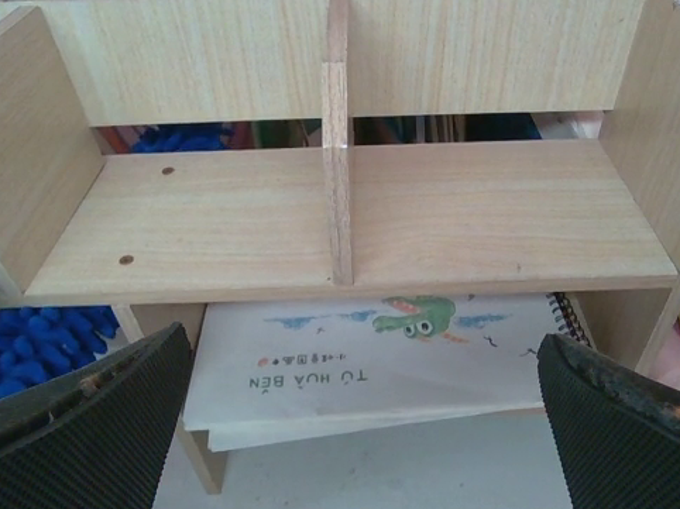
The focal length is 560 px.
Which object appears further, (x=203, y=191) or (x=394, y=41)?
(x=203, y=191)

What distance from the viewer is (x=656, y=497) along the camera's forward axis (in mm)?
86

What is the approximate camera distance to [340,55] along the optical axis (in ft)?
0.877

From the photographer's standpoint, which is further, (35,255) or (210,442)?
(210,442)

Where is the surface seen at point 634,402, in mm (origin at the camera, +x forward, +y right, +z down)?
(95, 52, 26)

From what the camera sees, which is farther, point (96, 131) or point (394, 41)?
point (96, 131)

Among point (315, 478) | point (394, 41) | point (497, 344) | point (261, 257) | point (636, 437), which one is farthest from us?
point (315, 478)

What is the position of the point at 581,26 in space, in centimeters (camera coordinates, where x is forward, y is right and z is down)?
(34.1, 14.9, -14.1)

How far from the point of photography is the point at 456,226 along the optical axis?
1.111 feet

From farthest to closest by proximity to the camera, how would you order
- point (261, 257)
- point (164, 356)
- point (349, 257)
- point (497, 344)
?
point (497, 344) > point (261, 257) > point (349, 257) > point (164, 356)

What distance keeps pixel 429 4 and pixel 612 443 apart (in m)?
0.300

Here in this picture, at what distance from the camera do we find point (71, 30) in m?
0.358

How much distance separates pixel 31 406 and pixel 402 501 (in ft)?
1.410

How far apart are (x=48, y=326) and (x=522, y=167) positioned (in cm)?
31.9

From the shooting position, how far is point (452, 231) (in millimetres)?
335

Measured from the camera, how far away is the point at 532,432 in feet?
1.654

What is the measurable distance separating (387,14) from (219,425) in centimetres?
28.6

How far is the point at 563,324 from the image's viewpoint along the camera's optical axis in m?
0.416

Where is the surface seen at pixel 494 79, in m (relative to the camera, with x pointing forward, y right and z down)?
(0.366, 0.102, -0.115)

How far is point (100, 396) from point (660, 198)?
319 mm

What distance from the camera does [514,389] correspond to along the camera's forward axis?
379mm

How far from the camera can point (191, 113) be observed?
393mm

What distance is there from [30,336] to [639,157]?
381mm
